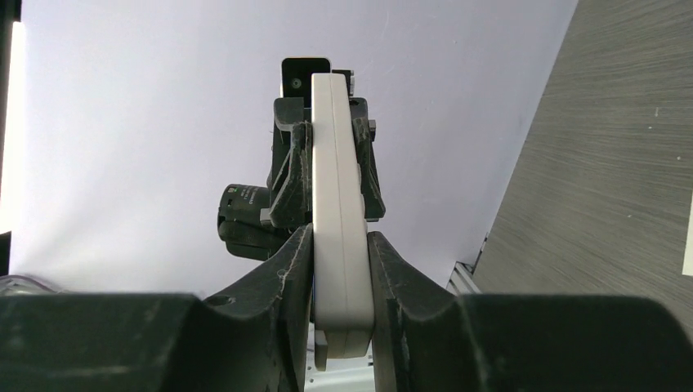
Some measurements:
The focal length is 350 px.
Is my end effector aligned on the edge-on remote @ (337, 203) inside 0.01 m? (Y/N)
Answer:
N.
